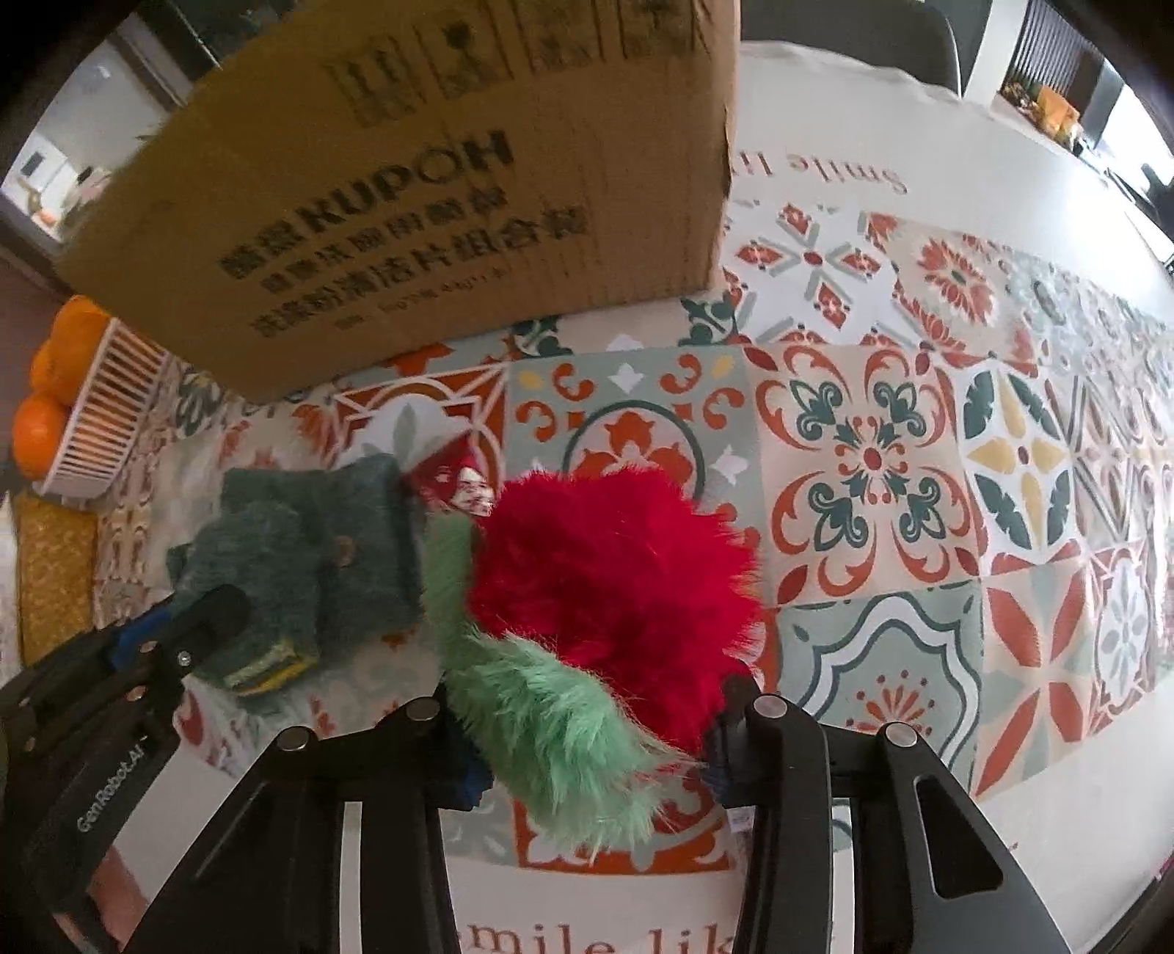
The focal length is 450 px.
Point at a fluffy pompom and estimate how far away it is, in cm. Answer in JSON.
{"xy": [637, 588], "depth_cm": 7.4}
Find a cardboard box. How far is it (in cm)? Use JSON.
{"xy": [385, 180], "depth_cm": 9.1}
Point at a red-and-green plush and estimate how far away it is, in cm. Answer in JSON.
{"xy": [588, 617], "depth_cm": 7.5}
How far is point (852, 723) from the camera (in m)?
0.127
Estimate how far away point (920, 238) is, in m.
0.166
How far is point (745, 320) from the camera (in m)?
0.166
